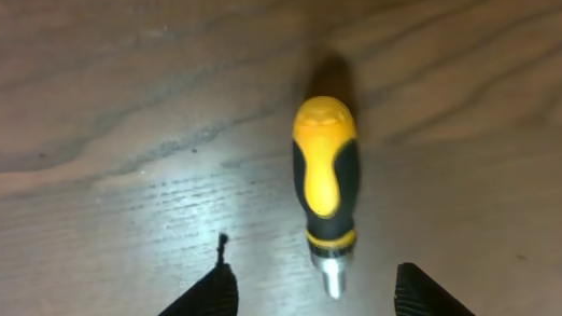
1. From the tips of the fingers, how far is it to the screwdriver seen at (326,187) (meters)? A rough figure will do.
0.05 m
